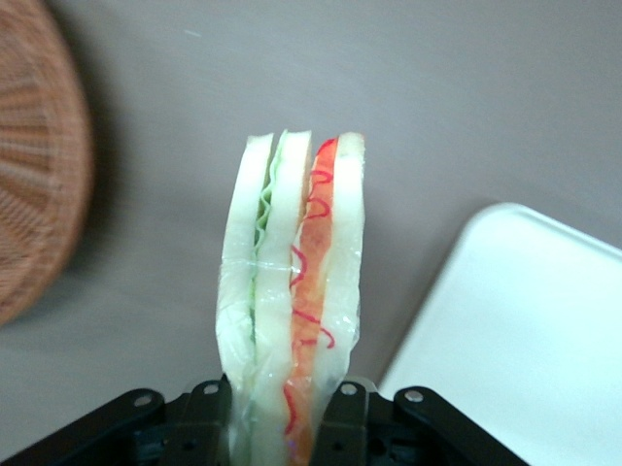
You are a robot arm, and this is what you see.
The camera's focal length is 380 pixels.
How much farther from the camera is the round reddish-brown woven wicker basket located at <34, 165> than the point at <264, 327>? (Unit: mm) Format: JSON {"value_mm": 157}
Is the flat cream-beige rectangular tray located at <525, 330> less than 100 mm from the camera? Format: JSON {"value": false}
Need depth of the point at <411, 247> from the camera. (Unit: mm) Format: JSON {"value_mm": 295}
